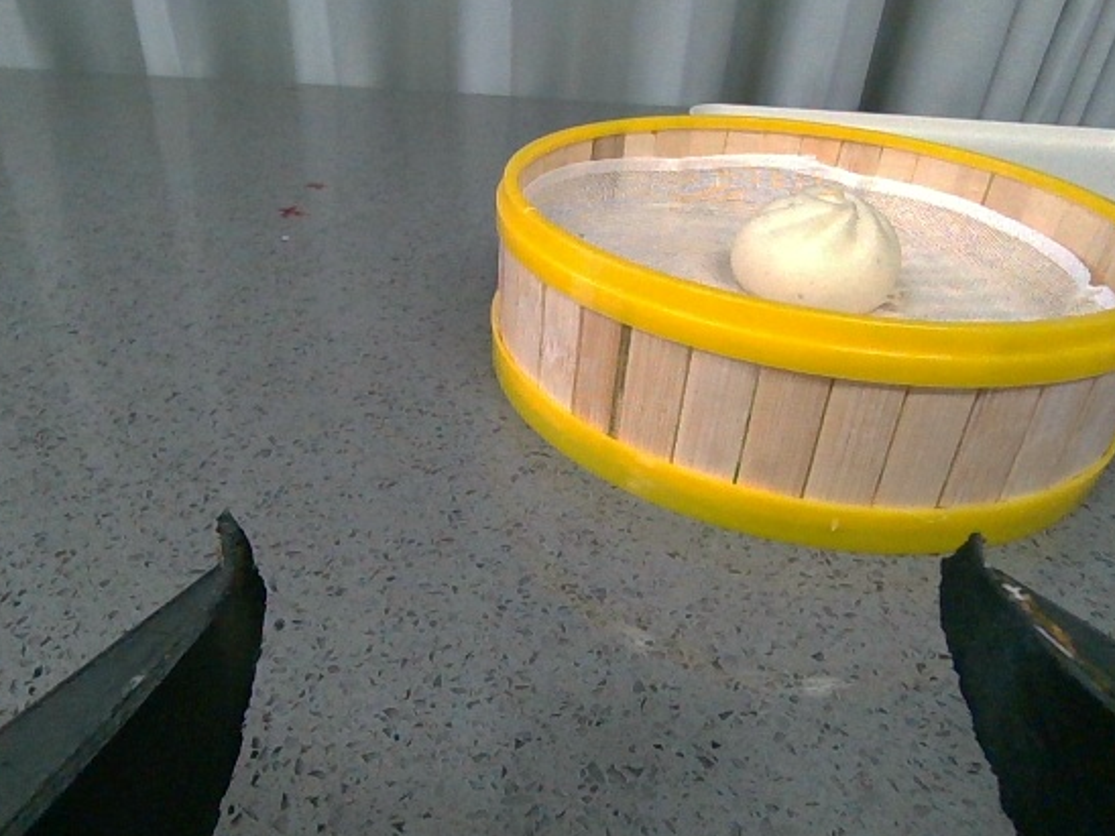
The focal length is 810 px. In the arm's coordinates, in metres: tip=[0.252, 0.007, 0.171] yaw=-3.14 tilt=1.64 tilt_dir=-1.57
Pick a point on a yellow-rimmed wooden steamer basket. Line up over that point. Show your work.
Yellow-rimmed wooden steamer basket: at (768, 420)
Where the gripper would land: below the image
Error right in the image ≈ 0.055 m
Error up in the image ≈ 0.104 m
Image right, in the arm's axes = (cos(yaw), sin(yaw)) = (cos(-3.14), sin(-3.14)) = (-1.000, -0.002)
Image up, in the arm's axes = (-sin(yaw), cos(yaw)) = (0.002, -1.000)
Move = error right × image right + error up × image up = 0.055 × (-1.000, -0.002) + 0.104 × (0.002, -1.000) = (-0.055, -0.104) m
New position = tip + move = (0.252, 0.007) + (-0.055, -0.104) = (0.197, -0.097) m
Distance to move = √((-0.055)² + (-0.104)²) = 0.118 m
Already lined up (within 0.02 m)? 0.118 ≥ 0.02, so no
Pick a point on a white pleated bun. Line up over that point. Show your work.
White pleated bun: at (816, 251)
Where the gripper would land: below the image
Error right in the image ≈ 0.090 m
Error up in the image ≈ 0.185 m
Image right, in the arm's axes = (cos(yaw), sin(yaw)) = (cos(-3.14), sin(-3.14)) = (-1.000, -0.002)
Image up, in the arm's axes = (-sin(yaw), cos(yaw)) = (0.002, -1.000)
Move = error right × image right + error up × image up = 0.090 × (-1.000, -0.002) + 0.185 × (0.002, -1.000) = (-0.090, -0.185) m
New position = tip + move = (0.252, 0.007) + (-0.090, -0.185) = (0.162, -0.178) m
Distance to move = √((-0.090)² + (-0.185)²) = 0.206 m
Already lined up (within 0.02 m)? 0.206 ≥ 0.02, so no
